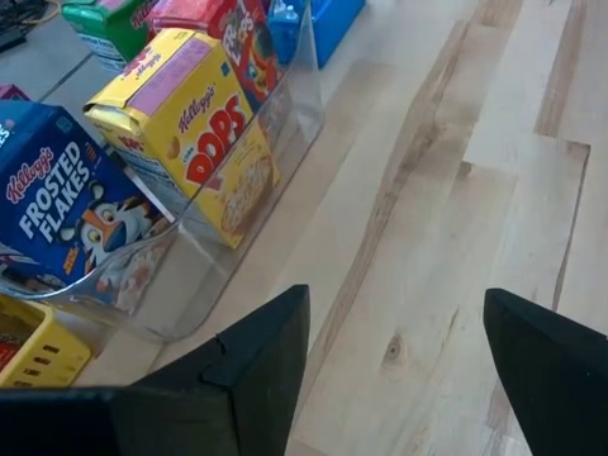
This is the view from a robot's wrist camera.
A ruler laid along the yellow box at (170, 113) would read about 123 mm.
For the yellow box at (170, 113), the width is 78 mm.
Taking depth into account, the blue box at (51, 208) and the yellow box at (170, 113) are 82 mm apart.
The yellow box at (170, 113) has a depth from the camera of 207 mm.
